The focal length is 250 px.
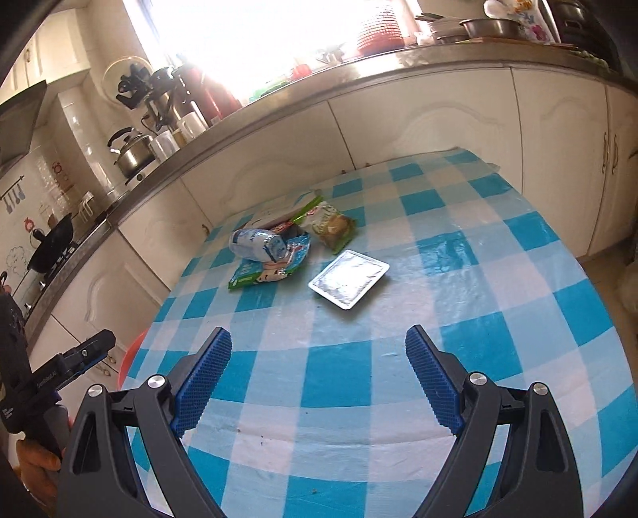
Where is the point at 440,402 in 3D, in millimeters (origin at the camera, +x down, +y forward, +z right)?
(49, 70, 43)

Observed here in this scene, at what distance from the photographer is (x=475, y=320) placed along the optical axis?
16.1cm

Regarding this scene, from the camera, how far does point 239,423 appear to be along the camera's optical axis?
16.8 centimetres

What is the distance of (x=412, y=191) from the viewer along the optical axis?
33.9 cm

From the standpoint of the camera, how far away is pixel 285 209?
381 millimetres

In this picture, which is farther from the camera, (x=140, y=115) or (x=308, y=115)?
(x=140, y=115)

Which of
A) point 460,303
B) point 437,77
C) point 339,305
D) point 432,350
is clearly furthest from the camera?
point 437,77

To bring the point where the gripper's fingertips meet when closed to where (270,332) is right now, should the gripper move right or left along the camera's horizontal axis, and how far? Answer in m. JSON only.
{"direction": "left", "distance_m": 0.051}

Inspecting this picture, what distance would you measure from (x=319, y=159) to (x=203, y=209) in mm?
332

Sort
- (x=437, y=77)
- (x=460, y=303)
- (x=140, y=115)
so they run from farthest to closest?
1. (x=140, y=115)
2. (x=437, y=77)
3. (x=460, y=303)

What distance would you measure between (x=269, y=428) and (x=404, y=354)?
120mm

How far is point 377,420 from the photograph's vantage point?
0.138m

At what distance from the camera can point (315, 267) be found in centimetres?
29.3

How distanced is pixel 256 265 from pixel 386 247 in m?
0.169

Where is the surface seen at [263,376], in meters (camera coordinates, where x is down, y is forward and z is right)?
(0.101, 0.200, -0.051)

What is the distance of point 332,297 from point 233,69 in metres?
1.058

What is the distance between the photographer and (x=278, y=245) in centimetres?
29.0

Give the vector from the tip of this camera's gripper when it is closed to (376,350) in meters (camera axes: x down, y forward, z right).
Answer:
(0.031, 0.052, 0.043)

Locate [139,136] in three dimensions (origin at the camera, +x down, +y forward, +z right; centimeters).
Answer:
(-52.0, 69.6, -74.0)

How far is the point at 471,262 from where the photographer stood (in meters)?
0.203

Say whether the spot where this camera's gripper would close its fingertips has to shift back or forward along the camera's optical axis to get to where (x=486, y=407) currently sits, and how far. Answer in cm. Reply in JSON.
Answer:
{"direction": "back", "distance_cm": 7.7}

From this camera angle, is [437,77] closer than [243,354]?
No

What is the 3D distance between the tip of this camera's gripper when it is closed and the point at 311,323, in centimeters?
10.2

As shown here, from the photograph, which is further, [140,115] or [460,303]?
[140,115]

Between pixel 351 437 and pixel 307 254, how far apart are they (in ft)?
0.741

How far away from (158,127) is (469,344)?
1.131 meters

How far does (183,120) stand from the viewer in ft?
1.950
